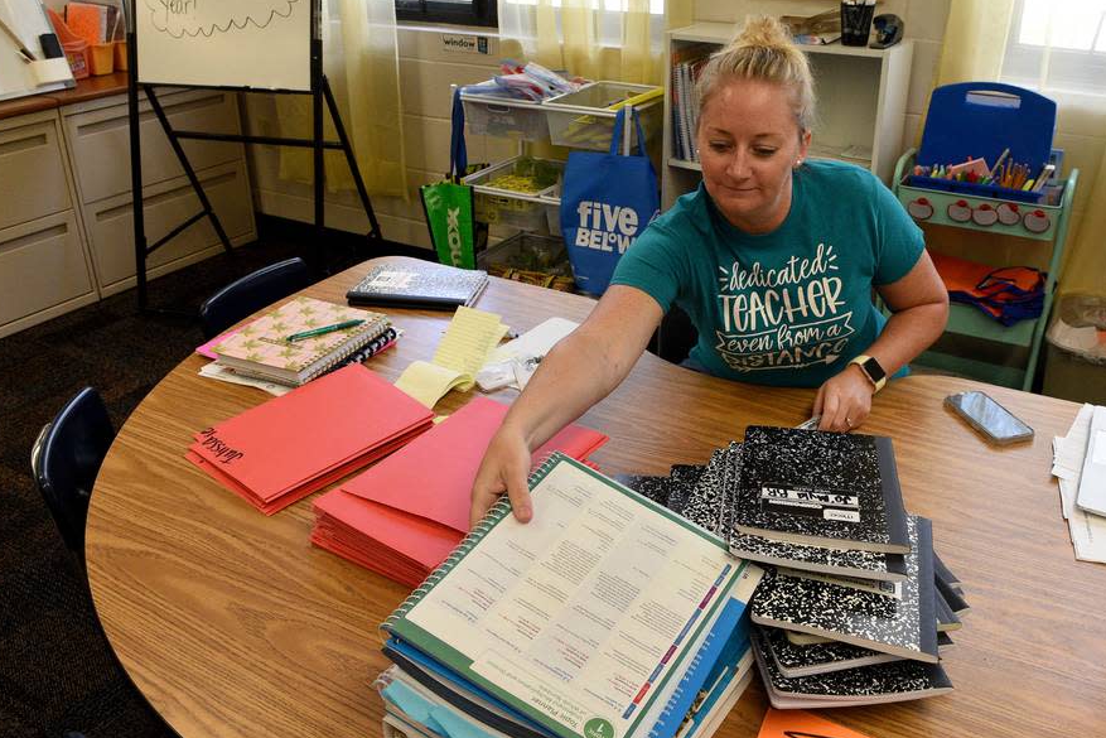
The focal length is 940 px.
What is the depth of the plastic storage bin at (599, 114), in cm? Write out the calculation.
Edges: (546, 128), (662, 101)
True size parallel to the image plane ≈ 38.9 cm
Size in pixels = sqrt((662 - 546)^2 + (128 - 101)^2) = 119 px
Depth = focal length * true size / size in pixels = 940 * 38.9 / 119 = 307.3 cm
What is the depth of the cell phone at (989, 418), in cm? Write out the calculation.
Edges: (954, 393), (1021, 443)
True size parallel to the image plane ≈ 13.6 cm
Size in pixels = sqrt((1021 - 954)^2 + (443 - 393)^2) = 84 px
Depth = focal length * true size / size in pixels = 940 * 13.6 / 84 = 152.2 cm
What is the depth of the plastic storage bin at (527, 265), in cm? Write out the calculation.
Edges: (480, 255), (571, 274)
True size parallel to the image plane ≈ 33.5 cm
Size in pixels = sqrt((571 - 480)^2 + (274 - 255)^2) = 93 px
Depth = focal length * true size / size in pixels = 940 * 33.5 / 93 = 338.6 cm
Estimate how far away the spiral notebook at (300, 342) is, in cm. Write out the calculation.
Edges: (211, 353), (391, 325)
True size parallel to the image plane ≈ 33.5 cm
Size in pixels = sqrt((391 - 211)^2 + (353 - 325)^2) = 182 px
Depth = focal length * true size / size in pixels = 940 * 33.5 / 182 = 173.0 cm
